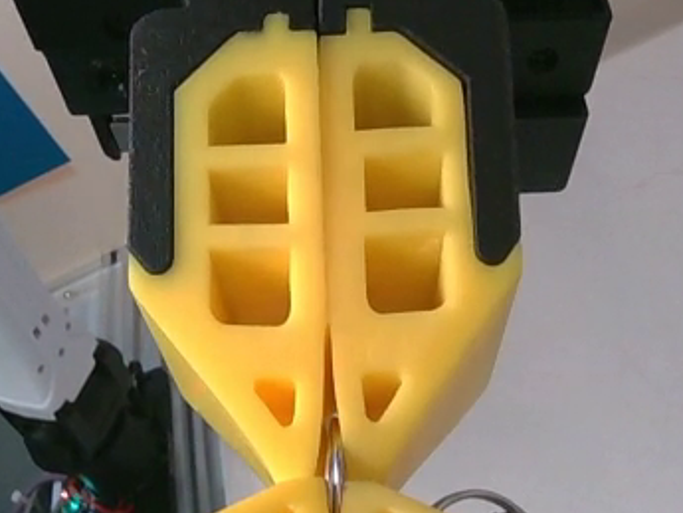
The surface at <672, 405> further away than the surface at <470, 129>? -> Yes
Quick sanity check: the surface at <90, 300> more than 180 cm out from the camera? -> No
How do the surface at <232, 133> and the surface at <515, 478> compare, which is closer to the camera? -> surface at <232, 133>
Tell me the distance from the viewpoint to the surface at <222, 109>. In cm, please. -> 10.5
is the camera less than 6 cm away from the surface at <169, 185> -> No
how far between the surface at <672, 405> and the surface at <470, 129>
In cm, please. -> 46.8
